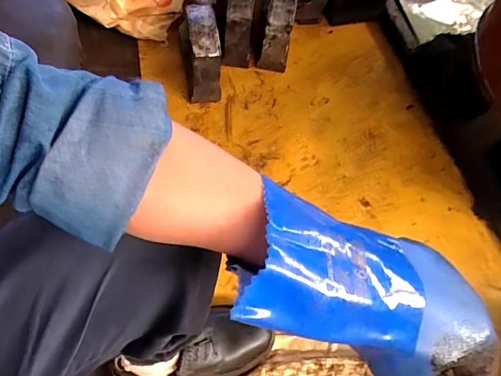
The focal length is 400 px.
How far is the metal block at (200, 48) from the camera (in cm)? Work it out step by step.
Edges: (195, 4), (206, 103)
Real size ~ 25.0 cm
Size in the image = sqrt((206 - 195)**2 + (103 - 4)**2) = 100 px
Depth = focal length * real size / size in the image = 400 * 25.0 / 100 = 100.0 cm
